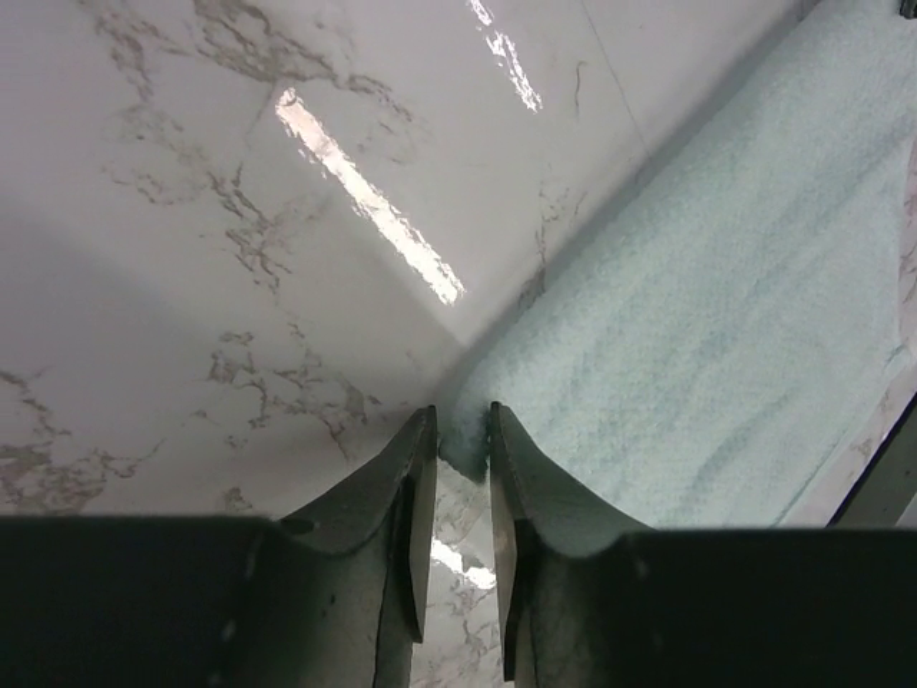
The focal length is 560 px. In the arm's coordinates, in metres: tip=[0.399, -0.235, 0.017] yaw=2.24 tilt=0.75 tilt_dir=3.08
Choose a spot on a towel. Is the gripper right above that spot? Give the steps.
Towel: pixel (698, 361)
Where the gripper would land: (450, 409)
Error right in the image ≈ 0.109 m
Error up in the image ≈ -0.009 m (measured parallel to the ground, though from here the point appears above the landing spot)
Image right, in the arm's axes = (cos(yaw), sin(yaw)) = (cos(2.24), sin(2.24)) = (-0.620, 0.784)
Image up, in the arm's axes = (-sin(yaw), cos(yaw)) = (-0.784, -0.620)
Move = error right * image right + error up * image up = 0.109 * (-0.620, 0.784) + (-0.009) * (-0.784, -0.620) = (-0.061, 0.091) m
Target = tip + move = (0.399, -0.235) + (-0.061, 0.091) = (0.338, -0.144) m
Distance to move = sqrt((-0.061)^2 + 0.091^2) = 0.110 m
Lined up (within 0.02 m)? 0.110 >= 0.02, so no
